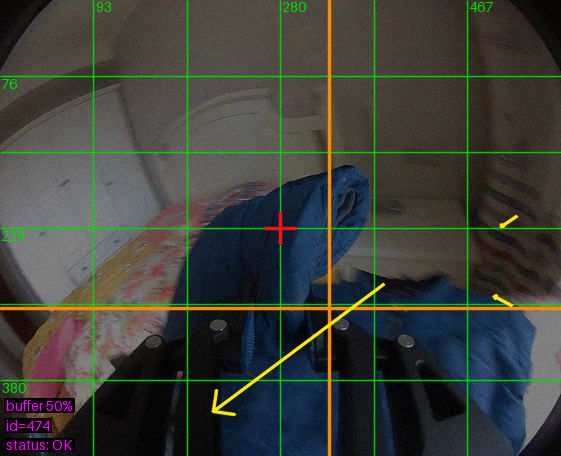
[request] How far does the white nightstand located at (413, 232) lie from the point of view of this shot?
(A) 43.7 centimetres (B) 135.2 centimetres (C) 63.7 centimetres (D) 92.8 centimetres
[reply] (C) 63.7 centimetres
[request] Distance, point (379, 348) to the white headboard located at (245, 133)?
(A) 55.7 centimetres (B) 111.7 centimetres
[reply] (B) 111.7 centimetres
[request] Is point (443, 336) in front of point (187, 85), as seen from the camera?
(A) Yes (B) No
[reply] (A) Yes
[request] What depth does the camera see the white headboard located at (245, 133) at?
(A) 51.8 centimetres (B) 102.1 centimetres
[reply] (B) 102.1 centimetres
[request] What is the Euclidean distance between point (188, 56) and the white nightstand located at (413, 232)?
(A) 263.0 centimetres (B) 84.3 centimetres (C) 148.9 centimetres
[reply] (C) 148.9 centimetres
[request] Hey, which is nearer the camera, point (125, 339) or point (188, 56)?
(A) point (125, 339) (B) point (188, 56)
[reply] (A) point (125, 339)
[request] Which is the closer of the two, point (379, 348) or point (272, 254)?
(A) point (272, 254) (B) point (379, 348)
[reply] (B) point (379, 348)
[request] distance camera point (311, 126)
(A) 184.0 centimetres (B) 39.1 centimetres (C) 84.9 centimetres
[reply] (C) 84.9 centimetres
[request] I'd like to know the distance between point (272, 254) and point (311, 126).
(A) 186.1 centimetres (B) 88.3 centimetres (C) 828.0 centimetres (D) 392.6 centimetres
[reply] (B) 88.3 centimetres
